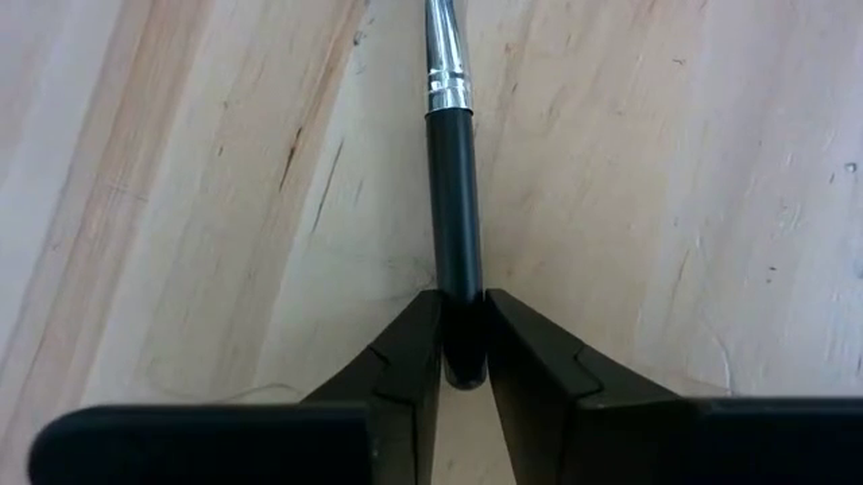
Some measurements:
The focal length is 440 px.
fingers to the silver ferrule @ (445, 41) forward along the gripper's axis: 2.4 centimeters
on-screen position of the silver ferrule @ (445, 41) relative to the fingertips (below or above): above
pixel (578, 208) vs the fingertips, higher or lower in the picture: higher
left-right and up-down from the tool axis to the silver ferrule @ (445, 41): 0.6 centimeters left; 6.4 centimeters up
